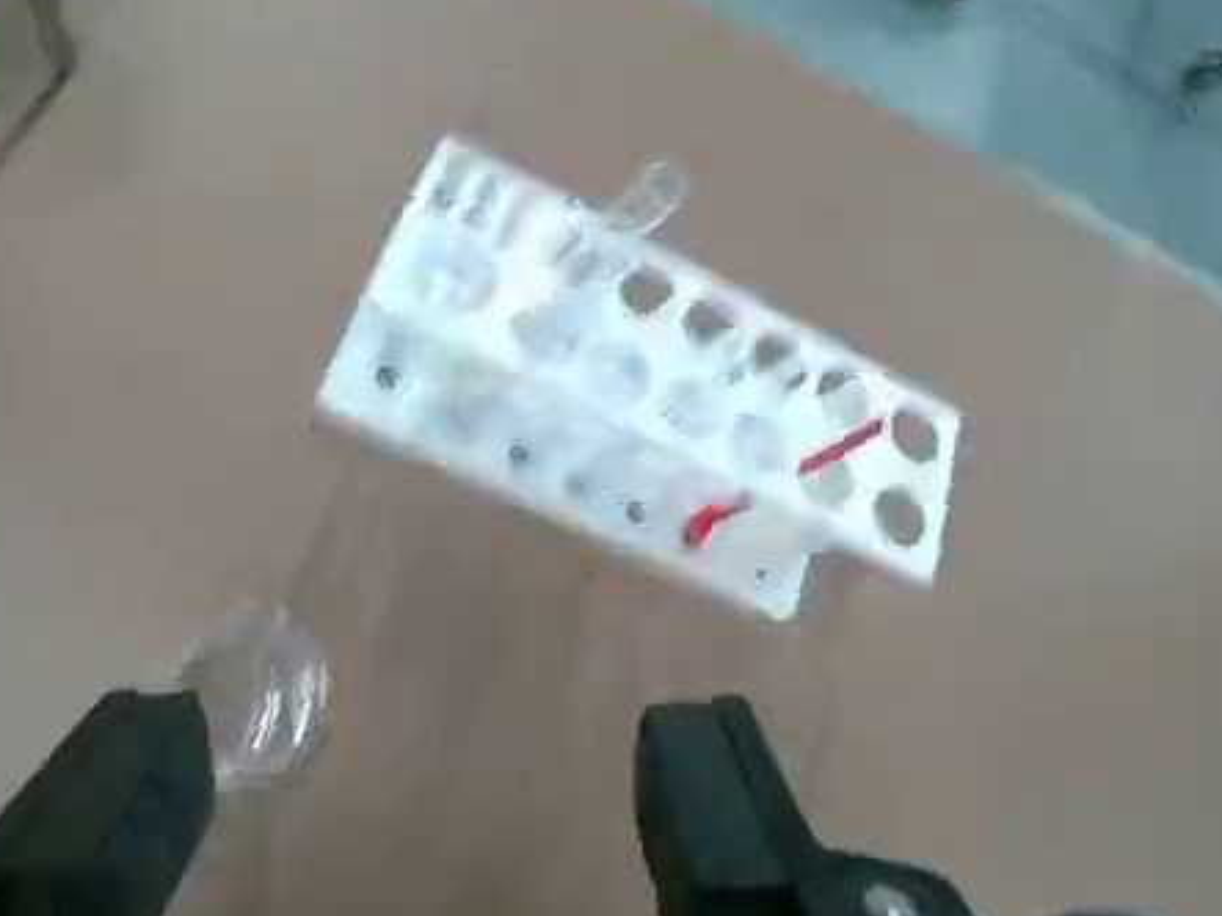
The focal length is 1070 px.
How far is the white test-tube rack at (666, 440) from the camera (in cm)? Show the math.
True span ≈ 22.3 cm
Edge pixels: (375, 270), (938, 552)
Apparent span = √((938 - 375)² + (552 - 270)²) = 630 px
Depth = focal length · true span / apparent span = 1070 · 22.3 / 630 = 37.9 cm
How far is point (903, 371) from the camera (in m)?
0.536
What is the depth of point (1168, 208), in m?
1.903
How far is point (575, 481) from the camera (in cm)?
44.4
